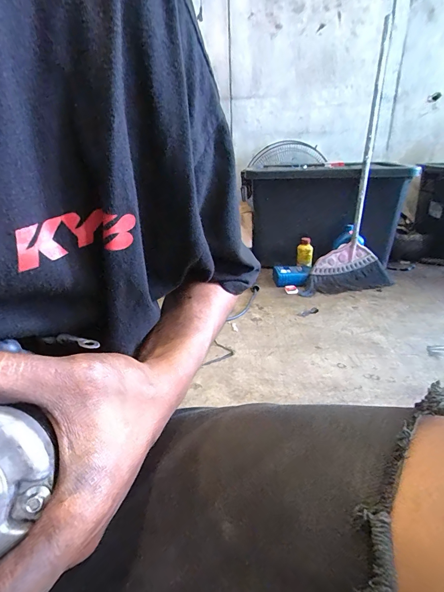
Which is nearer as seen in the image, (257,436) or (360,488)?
(360,488)

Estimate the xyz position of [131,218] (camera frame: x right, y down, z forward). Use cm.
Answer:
(-5.2, -4.4, 18.4)

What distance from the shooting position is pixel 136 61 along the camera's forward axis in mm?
167

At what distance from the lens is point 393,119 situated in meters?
1.876

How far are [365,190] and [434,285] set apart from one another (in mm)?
443

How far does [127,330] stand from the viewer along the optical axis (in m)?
0.213

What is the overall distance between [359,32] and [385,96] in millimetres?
442

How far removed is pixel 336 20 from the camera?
6.124 feet

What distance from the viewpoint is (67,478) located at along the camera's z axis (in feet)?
0.422

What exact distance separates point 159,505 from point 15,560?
0.078 metres

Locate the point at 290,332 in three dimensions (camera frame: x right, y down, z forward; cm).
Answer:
(21.1, 11.1, 98.7)

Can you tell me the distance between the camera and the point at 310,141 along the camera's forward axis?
1.837 m

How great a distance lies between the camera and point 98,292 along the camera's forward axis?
19.4 centimetres

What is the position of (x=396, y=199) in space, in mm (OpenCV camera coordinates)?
(731, -404, 1352)

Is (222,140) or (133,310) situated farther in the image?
(222,140)

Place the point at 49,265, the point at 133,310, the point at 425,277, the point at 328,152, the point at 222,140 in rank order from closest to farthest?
the point at 49,265 < the point at 133,310 < the point at 222,140 < the point at 425,277 < the point at 328,152

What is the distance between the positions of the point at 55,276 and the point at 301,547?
173 mm

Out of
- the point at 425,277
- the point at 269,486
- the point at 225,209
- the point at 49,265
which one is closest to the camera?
the point at 269,486

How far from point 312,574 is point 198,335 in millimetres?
159

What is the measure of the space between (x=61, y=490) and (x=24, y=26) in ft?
0.647

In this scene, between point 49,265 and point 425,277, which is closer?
point 49,265

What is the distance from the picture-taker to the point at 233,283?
31.9cm

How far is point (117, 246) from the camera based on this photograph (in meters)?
0.185
